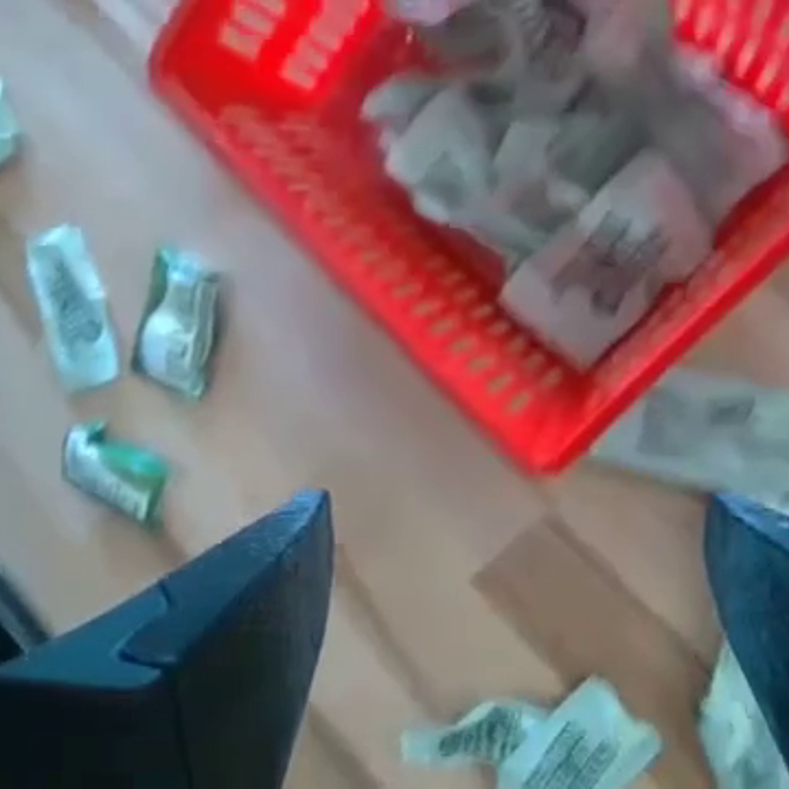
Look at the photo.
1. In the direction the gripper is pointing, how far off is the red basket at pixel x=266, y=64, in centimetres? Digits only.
13.3
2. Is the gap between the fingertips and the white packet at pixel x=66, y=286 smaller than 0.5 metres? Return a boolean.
true
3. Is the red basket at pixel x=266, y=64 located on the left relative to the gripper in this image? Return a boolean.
true
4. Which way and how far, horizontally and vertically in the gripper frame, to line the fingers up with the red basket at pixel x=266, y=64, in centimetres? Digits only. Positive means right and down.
(-6.7, -7.4)
